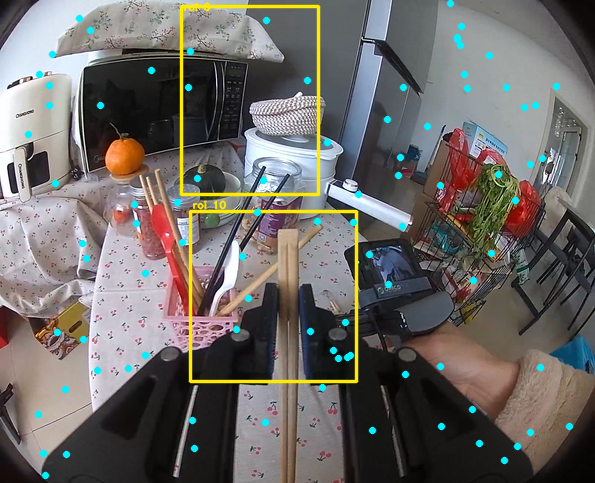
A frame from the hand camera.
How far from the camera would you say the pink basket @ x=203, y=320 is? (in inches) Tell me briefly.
Somewhere near 7.9 in.
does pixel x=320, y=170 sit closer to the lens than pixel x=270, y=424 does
Nope.
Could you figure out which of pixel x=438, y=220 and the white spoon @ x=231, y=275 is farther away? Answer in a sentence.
Pixel x=438, y=220 is more distant.
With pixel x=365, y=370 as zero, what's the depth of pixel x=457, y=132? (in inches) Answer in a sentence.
Pixel x=457, y=132 is farther by 15.1 in.
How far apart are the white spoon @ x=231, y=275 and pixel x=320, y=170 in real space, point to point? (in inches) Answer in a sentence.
They're about 12.7 in apart.
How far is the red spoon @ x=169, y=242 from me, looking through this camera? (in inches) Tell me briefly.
Somewhere near 8.8 in.
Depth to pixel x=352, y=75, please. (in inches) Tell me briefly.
About 20.4 in from the camera.
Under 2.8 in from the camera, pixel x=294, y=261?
Nope.
